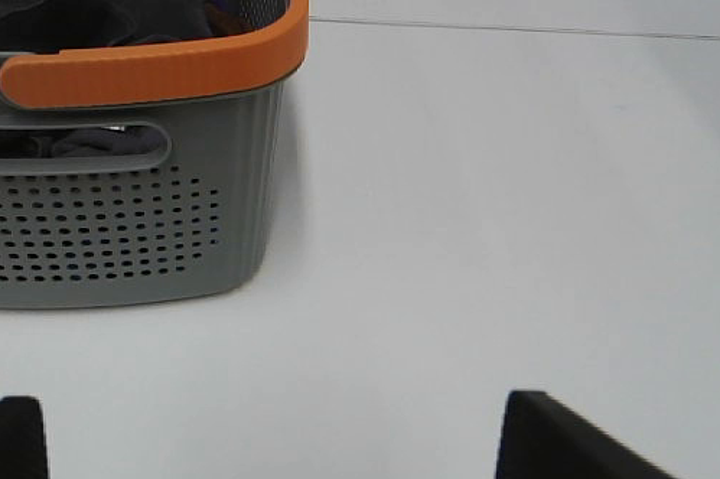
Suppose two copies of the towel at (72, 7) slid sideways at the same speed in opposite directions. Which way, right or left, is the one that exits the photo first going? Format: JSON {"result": "left"}
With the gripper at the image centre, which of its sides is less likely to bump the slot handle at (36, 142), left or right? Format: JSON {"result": "right"}
